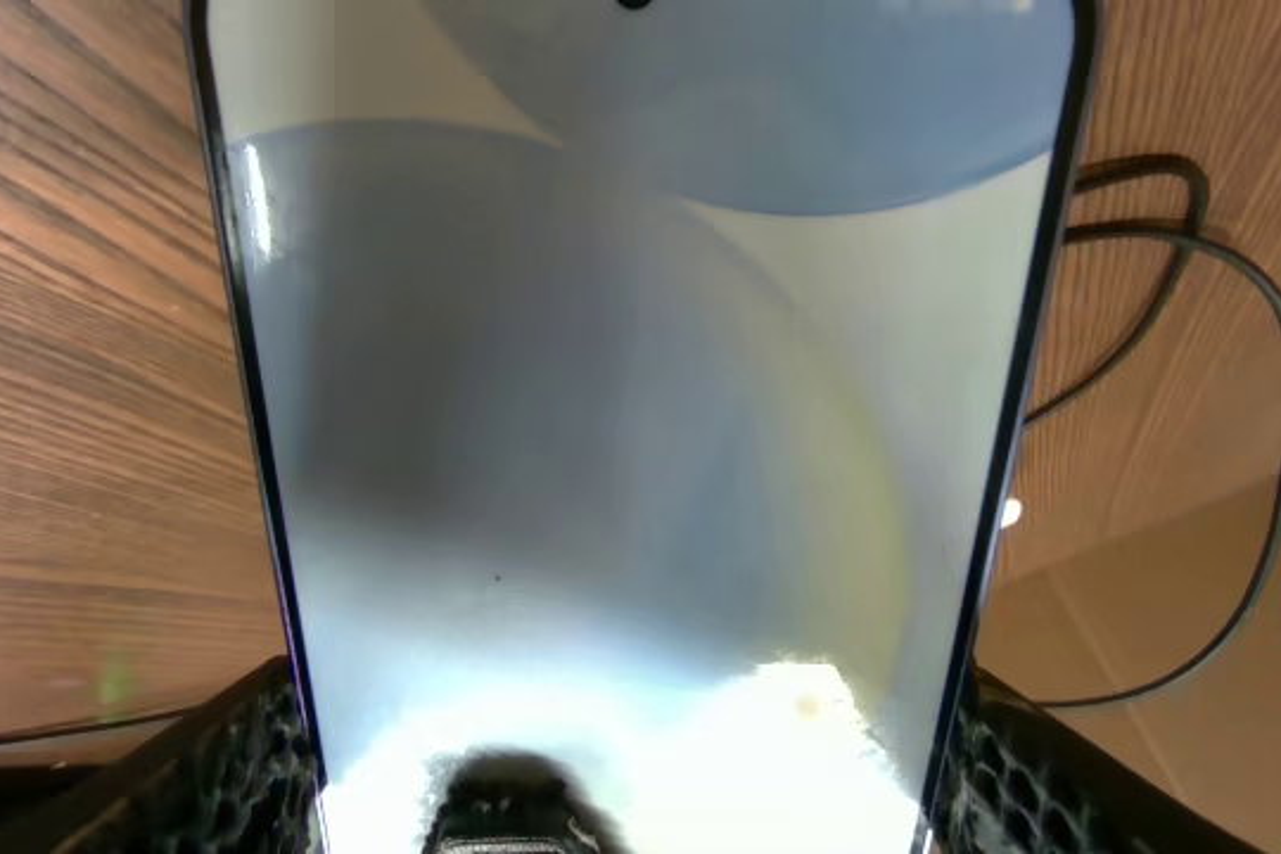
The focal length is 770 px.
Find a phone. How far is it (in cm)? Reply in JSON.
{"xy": [641, 238], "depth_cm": 6.8}
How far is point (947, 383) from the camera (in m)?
0.071
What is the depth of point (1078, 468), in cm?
47.3
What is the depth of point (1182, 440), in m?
0.490
